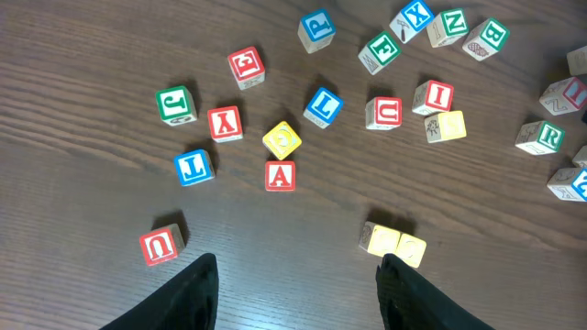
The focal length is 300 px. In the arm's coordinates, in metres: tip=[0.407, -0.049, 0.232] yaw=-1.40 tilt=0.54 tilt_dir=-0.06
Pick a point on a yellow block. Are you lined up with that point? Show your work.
Yellow block: pixel (282, 141)
Where the gripper would land: (264, 210)
Gap right in the image ≈ 0.015 m
Gap up in the image ≈ 0.073 m
Image right, in the arm's axes = (cos(yaw), sin(yaw)) = (cos(-1.40), sin(-1.40)) = (0.170, -0.985)
Image up, in the arm's axes = (-sin(yaw), cos(yaw)) = (0.985, 0.170)
Move = gap right · image right + gap up · image up = 0.015 · (0.170, -0.985) + 0.073 · (0.985, 0.170) = (0.074, -0.002) m
Goal = tip + move = (0.407, -0.049) + (0.074, -0.002) = (0.481, -0.051) m
Distance to move = √(0.074² + (-0.002)²) = 0.074 m
Lined up (within 0.02 m)? 0.074 ≥ 0.02, so no
